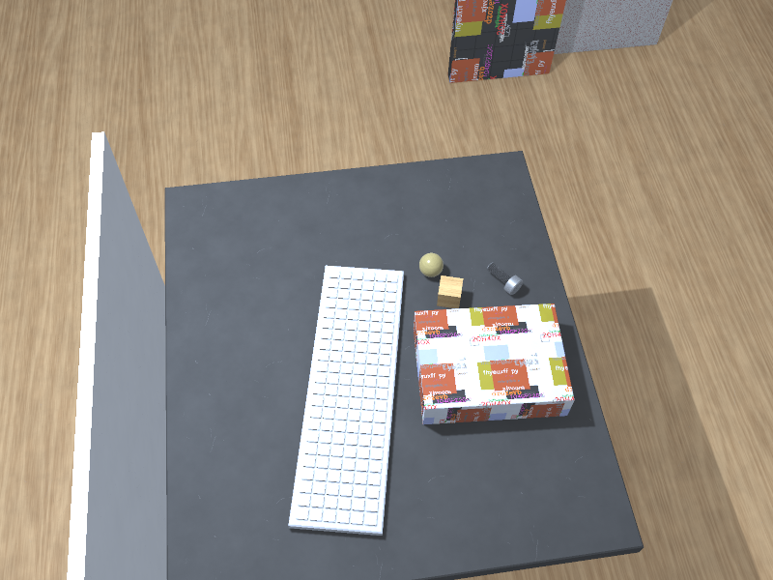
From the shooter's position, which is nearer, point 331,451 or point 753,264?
point 331,451

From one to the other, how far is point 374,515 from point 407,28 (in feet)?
6.397

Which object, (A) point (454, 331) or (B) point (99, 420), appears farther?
(A) point (454, 331)

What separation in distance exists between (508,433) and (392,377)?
19.2cm

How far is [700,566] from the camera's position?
1815mm

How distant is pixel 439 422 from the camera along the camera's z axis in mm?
1248

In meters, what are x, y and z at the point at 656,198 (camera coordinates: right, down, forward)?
(0.759, -0.257, 2.357)

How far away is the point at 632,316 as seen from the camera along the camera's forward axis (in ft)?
7.055

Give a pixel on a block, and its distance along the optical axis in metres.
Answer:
(449, 292), 1.332 metres

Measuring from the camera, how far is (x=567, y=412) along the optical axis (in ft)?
4.095

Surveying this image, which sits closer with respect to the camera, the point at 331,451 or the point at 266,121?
the point at 331,451

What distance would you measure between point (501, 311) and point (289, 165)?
4.159 ft

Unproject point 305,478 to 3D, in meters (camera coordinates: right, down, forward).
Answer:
(-0.114, 0.267, 1.186)

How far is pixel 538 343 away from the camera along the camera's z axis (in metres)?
1.261

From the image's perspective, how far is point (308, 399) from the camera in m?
1.254

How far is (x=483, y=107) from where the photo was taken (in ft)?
8.326

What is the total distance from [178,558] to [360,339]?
16.20 inches

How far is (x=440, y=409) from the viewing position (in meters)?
1.206

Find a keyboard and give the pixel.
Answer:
(349, 404)
